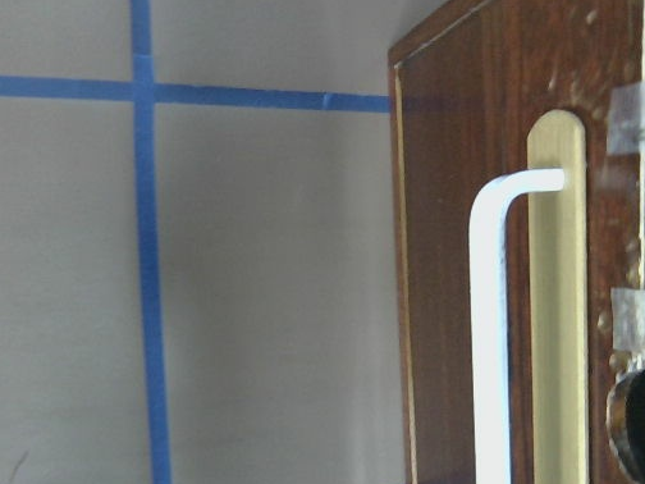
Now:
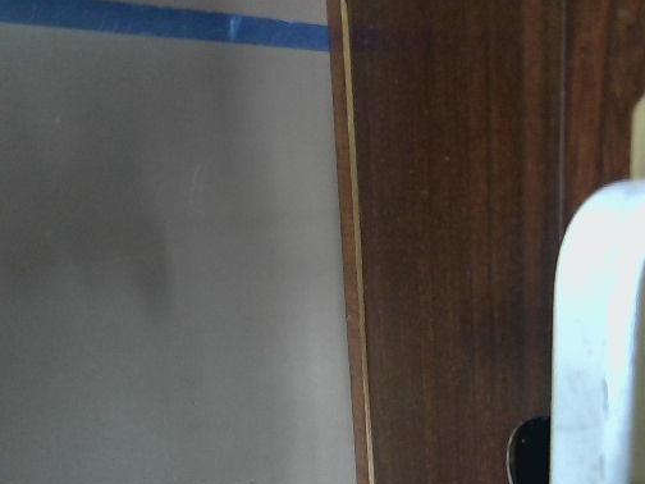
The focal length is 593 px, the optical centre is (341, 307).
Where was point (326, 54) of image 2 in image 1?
[387, 115]
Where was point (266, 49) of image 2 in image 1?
[347, 113]
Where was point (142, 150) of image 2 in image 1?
[266, 176]
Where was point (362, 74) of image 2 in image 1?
[407, 127]
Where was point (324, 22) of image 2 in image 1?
[386, 94]
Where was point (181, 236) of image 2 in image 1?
[286, 231]
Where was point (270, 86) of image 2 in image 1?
[348, 136]
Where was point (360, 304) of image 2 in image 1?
[405, 283]
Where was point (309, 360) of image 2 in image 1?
[369, 323]
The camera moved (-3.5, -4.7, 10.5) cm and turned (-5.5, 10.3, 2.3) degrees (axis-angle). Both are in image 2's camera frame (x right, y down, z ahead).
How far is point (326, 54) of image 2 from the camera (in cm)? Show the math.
Same point in image 1: (387, 115)
Lens distortion: small
Without the rotation = (387, 115) rotated by (5.5, -10.3, -2.3) degrees = (270, 49)
Disparity in x = 270 - 326 = -56 px
Pixels from centre = 270 - 341 = -71 px
Depth = (focal length × move right - pixels from centre × move ahead) / disparity = (593 × (-3.5) - (-71) × 10.5) / (-56) = (-2075.5 - (-745.5)) / (-56) = -1330 / (-56) = 23.8 cm
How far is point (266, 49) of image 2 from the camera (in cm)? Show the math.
Same point in image 1: (347, 113)
Lens distortion: small
Without the rotation = (347, 113) rotated by (5.5, -10.3, -2.3) degrees = (228, 46)
Disparity in x = 228 - 266 = -38 px
Pixels from centre = 228 - 341 = -113 px
Depth = (focal length × move right - pixels from centre × move ahead) / disparity = (593 × (-3.5) - (-113) × 10.5) / (-38) = (-2075.5 - (-1186.5)) / (-38) = -889 / (-38) = 23.4 cm
